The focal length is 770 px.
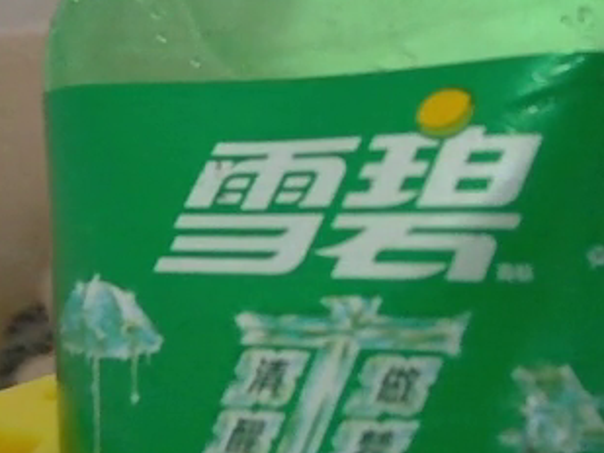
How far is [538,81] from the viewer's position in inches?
2.02

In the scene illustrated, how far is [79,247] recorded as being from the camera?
0.204 feet

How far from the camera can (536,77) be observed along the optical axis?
51 millimetres

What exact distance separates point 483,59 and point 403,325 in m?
0.019

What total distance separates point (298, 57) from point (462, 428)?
0.028 m

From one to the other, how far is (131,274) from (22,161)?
0.967ft

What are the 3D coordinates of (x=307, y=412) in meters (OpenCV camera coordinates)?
(0.001, 0.012, 0.053)

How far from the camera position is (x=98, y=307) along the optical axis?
0.198 feet

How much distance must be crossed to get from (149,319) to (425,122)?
0.024 m

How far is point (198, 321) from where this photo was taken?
0.056 m

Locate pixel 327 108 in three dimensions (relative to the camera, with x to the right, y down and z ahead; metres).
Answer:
(0.002, -0.008, 0.054)

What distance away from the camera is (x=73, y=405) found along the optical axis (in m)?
0.063

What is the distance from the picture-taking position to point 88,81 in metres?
0.063

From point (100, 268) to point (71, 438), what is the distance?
0.014 meters

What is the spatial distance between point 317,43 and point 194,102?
0.033 ft

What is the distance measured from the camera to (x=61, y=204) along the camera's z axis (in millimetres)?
65

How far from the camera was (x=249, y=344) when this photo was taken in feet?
0.179

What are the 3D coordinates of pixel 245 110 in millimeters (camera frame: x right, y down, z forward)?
(-4, -8, 56)
